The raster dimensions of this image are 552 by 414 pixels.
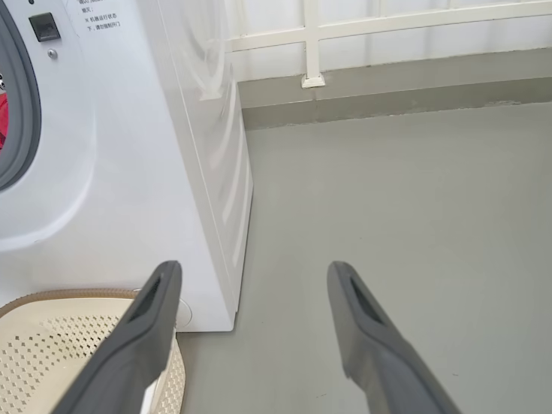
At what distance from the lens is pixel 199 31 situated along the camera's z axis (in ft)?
1.70

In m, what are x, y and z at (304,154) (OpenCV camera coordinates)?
(0.083, -0.154, 1.132)

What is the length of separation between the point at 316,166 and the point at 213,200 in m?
0.58

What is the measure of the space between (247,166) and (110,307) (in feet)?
1.57

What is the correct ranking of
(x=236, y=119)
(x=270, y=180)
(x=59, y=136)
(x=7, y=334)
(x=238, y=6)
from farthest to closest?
(x=238, y=6) → (x=270, y=180) → (x=236, y=119) → (x=7, y=334) → (x=59, y=136)

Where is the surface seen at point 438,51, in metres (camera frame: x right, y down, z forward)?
(0.581, -0.554, 1.417)

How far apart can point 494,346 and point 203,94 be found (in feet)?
1.86

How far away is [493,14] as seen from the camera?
4.062 ft

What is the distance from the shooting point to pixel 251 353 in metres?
0.59

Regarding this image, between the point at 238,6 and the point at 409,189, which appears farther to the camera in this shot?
the point at 238,6

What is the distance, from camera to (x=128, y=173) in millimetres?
414

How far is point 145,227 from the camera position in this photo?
1.508ft

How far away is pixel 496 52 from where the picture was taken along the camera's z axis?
1.40 m

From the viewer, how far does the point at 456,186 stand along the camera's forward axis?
90.2cm

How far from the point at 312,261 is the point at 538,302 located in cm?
38.2

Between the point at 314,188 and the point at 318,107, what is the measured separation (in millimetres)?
410

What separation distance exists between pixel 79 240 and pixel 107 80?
233mm

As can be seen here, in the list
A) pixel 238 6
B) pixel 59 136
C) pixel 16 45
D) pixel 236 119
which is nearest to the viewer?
pixel 16 45

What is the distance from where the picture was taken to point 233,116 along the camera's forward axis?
766 millimetres

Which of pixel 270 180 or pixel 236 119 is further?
pixel 270 180

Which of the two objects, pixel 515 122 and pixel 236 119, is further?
pixel 515 122

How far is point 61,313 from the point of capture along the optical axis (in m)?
0.55

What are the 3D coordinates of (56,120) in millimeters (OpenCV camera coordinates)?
(-246, -97, 400)
